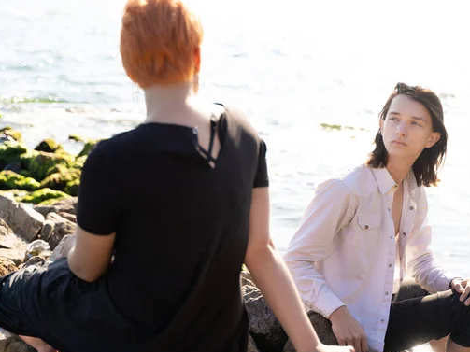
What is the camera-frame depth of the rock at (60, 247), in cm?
312.8
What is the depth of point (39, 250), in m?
5.64
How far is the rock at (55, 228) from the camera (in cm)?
666.0
